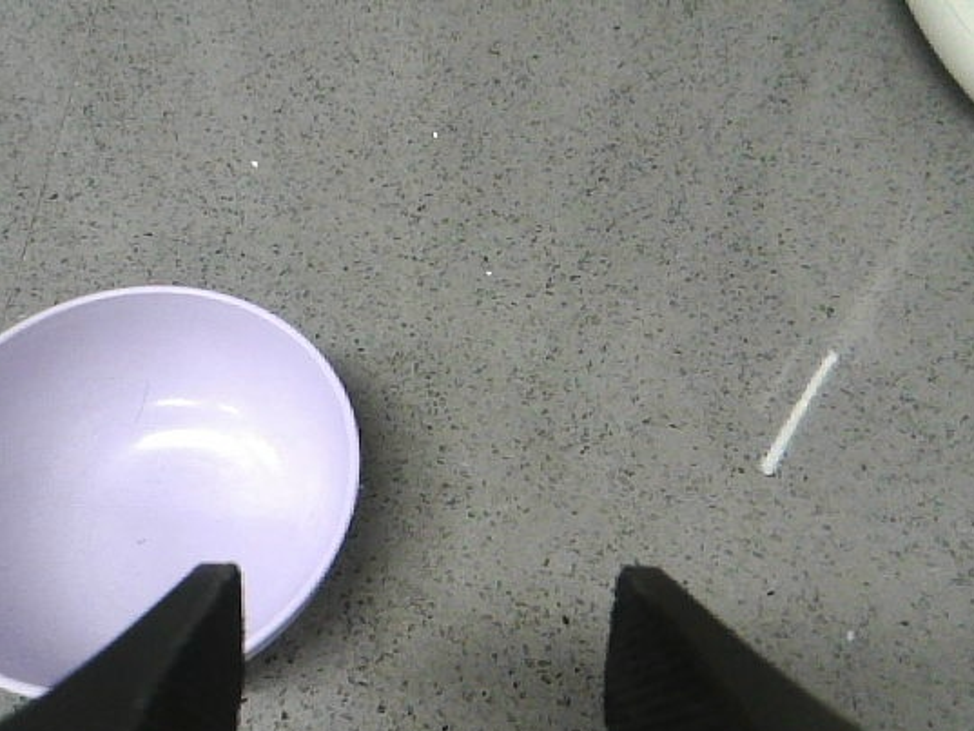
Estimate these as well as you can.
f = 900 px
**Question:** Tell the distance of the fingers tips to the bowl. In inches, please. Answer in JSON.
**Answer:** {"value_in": 8.8}

